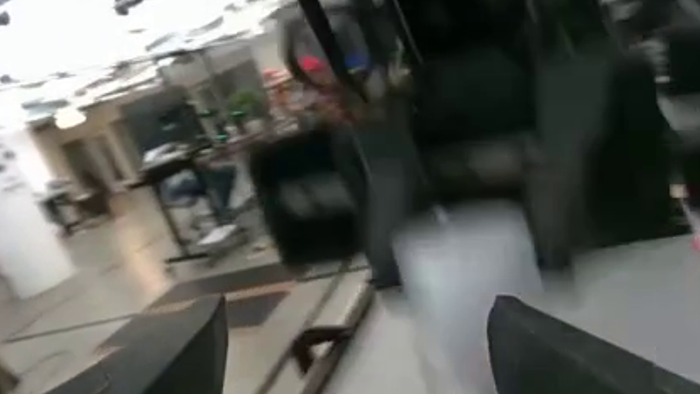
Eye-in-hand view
Query: Report the point-to-point distance between the surface at (594, 146) and the surface at (190, 191). [mm]
Result: about 4563 mm
Query: What depth does the camera see the surface at (506, 119) at? [mm]
Result: about 190 mm
Query: how far the surface at (506, 119) from the surface at (273, 315)
[mm]
Result: about 2936 mm
Query: When you look at this photo, can you tell me which of the two, the surface at (594, 146) or the surface at (198, 333), is positioned farther away from the camera that took it?
Result: the surface at (594, 146)
